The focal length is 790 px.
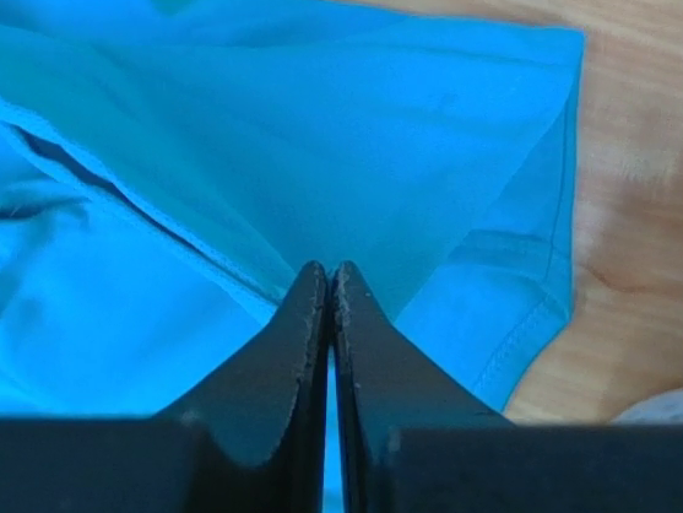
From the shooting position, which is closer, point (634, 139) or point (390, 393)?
point (390, 393)

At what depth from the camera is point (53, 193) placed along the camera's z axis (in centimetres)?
29.2

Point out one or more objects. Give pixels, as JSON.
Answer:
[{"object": "hem", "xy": [155, 206]}]

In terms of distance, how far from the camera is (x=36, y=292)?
0.302 m

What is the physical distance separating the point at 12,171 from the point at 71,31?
0.057 m

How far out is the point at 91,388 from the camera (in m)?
0.306

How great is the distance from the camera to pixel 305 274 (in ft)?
0.448

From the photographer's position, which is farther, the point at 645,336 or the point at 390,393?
the point at 645,336

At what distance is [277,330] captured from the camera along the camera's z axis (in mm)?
108

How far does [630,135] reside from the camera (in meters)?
0.283

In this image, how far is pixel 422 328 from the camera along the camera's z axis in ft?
0.968

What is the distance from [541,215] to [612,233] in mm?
28

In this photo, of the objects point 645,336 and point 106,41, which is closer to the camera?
point 106,41

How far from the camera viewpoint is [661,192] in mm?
286

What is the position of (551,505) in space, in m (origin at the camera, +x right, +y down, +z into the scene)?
(0.008, 0.010, 0.032)

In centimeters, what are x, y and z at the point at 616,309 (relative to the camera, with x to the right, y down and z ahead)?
(10.1, 1.9, 29.4)

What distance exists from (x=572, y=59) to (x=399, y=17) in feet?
0.207
